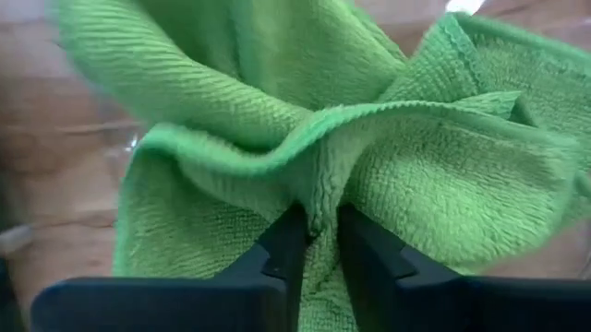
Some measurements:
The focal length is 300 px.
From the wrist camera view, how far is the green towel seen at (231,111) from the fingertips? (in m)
0.051

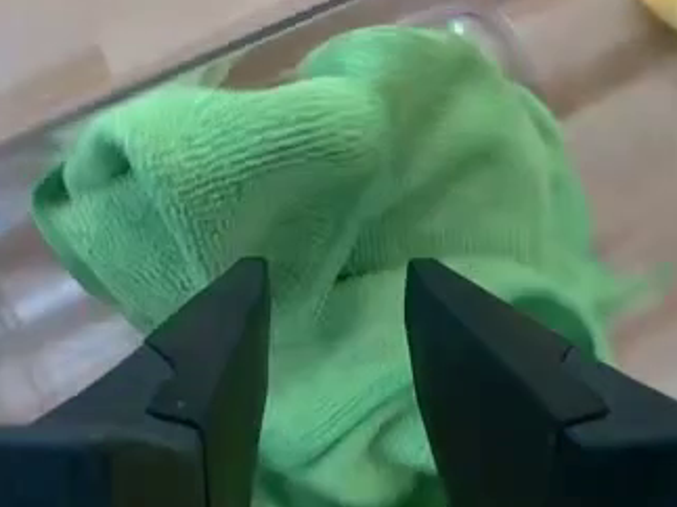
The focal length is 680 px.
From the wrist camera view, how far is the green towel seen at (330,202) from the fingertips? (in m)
0.051

